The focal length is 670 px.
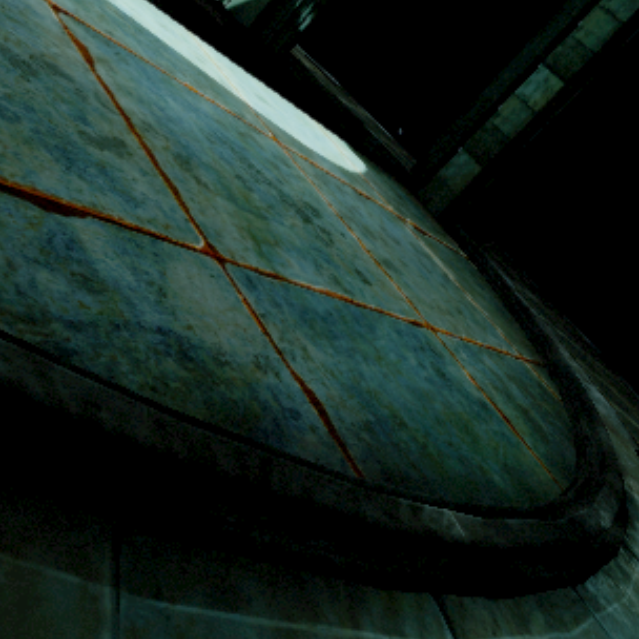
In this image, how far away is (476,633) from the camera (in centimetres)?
143

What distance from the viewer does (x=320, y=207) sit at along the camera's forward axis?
3713mm

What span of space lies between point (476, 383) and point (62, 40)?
2.33m

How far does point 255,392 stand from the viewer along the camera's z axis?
1.68 m

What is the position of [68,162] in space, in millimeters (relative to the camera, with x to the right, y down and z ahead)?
(-679, -432, 1891)

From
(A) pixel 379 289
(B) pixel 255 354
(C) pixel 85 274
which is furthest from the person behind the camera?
(A) pixel 379 289

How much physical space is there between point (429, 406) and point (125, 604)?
1.76 m

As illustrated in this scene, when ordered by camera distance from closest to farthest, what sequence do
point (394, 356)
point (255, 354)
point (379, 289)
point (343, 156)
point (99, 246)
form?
1. point (99, 246)
2. point (255, 354)
3. point (394, 356)
4. point (379, 289)
5. point (343, 156)

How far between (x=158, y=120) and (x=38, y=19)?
56 cm

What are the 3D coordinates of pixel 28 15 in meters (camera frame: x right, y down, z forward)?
(-1.08, -1.14, 2.58)

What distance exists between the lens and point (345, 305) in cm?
271

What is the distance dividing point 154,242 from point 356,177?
3.77m

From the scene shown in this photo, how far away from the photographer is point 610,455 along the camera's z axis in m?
3.65

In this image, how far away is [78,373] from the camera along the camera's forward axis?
1.13m

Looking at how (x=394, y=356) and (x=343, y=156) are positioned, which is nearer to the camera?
(x=394, y=356)

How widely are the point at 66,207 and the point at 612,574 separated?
2.16 m

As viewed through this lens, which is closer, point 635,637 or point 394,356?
point 635,637

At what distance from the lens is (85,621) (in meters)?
0.84

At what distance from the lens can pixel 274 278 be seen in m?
2.36

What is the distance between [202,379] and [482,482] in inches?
47.8

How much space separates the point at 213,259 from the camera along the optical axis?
2.10m

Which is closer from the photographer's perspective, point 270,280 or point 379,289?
point 270,280

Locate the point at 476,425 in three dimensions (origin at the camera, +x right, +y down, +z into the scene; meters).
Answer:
(0.66, 0.44, 2.76)
